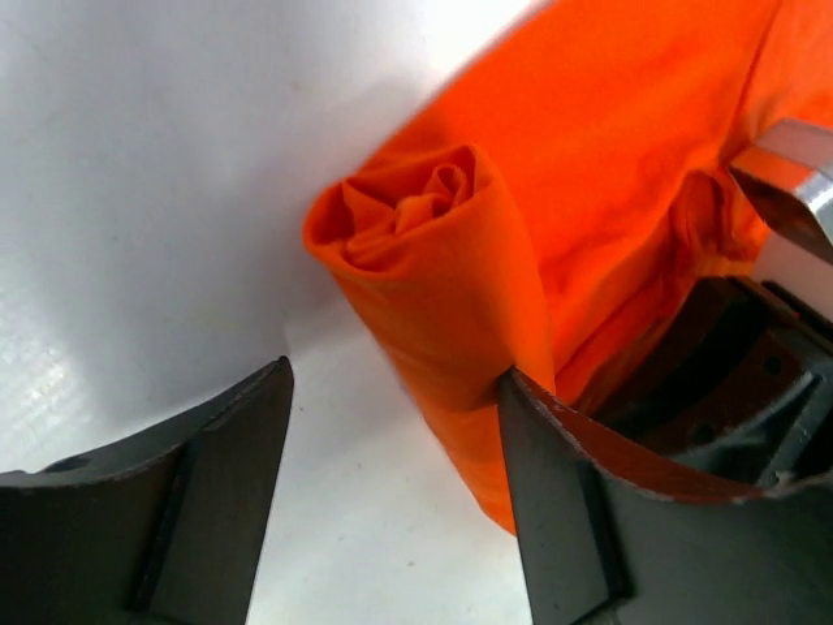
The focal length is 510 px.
how far is the orange fabric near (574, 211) away from the gripper tips
Measure in centimeters.
9.4
